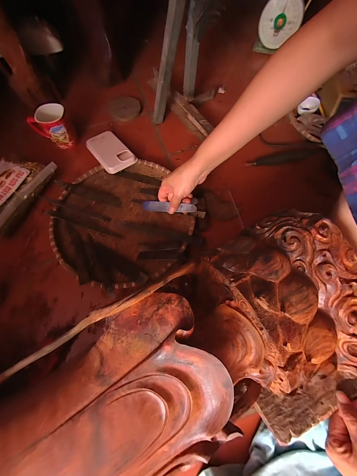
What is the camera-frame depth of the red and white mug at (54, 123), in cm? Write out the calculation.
Opposite edges: (36, 108), (74, 144)
True span parallel to the image plane ≈ 15.0 cm
Span in pixels = √((74 - 36)² + (144 - 108)²) = 52 px
Focal length ≈ 190 px
Distance = focal length · true span / span in pixels = 190 · 15.0 / 52 = 54.8 cm
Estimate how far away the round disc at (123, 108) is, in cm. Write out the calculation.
Opposite edges: (108, 108), (141, 108)
True span parallel to the image plane ≈ 10.9 cm
Span in pixels = 141 - 108 = 33 px
Distance = focal length · true span / span in pixels = 190 · 10.9 / 33 = 62.8 cm
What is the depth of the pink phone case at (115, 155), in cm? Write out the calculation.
Opposite edges: (97, 135), (125, 169)
True span parallel to the image plane ≈ 12.5 cm
Span in pixels = √((125 - 97)² + (169 - 135)²) = 44 px
Distance = focal length · true span / span in pixels = 190 · 12.5 / 44 = 54.0 cm
